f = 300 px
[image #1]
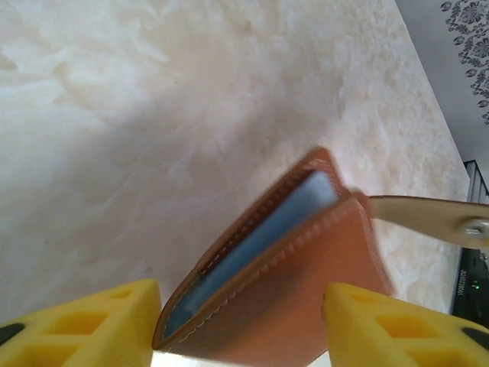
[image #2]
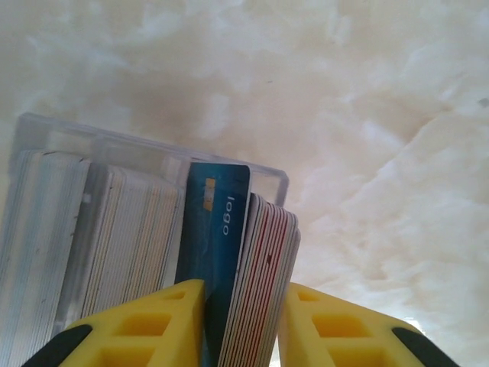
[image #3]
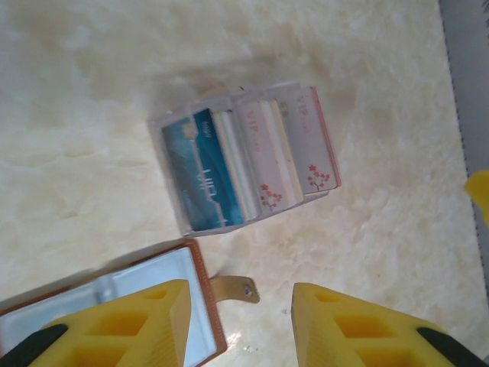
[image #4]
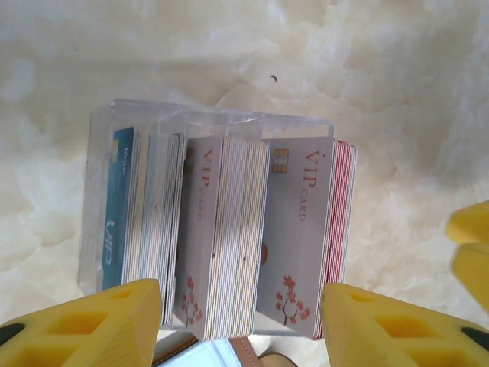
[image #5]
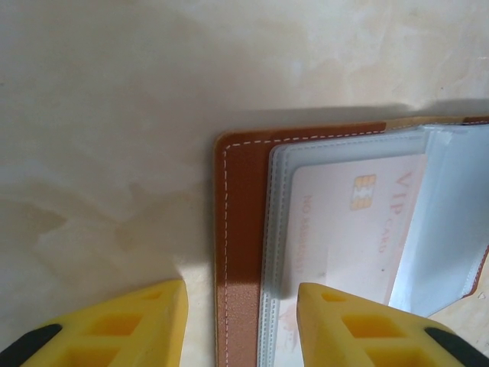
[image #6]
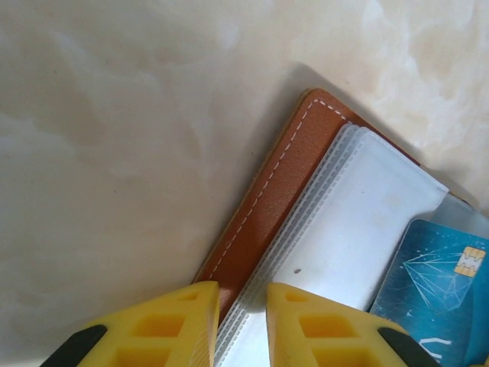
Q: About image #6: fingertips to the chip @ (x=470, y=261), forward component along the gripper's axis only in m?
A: 0.022 metres.
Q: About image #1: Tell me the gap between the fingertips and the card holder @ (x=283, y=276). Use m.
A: 0.015 metres.
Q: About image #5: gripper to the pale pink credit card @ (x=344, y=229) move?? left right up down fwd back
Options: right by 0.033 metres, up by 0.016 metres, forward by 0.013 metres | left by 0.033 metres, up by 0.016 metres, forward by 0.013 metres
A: right by 0.033 metres, up by 0.016 metres, forward by 0.013 metres
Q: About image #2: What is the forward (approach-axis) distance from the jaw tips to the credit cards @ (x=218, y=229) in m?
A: 0.009 metres.
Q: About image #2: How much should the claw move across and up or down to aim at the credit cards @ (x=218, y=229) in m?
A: Left by 0.007 metres, up by 0.019 metres.
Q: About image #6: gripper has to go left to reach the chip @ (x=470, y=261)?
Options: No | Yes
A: No
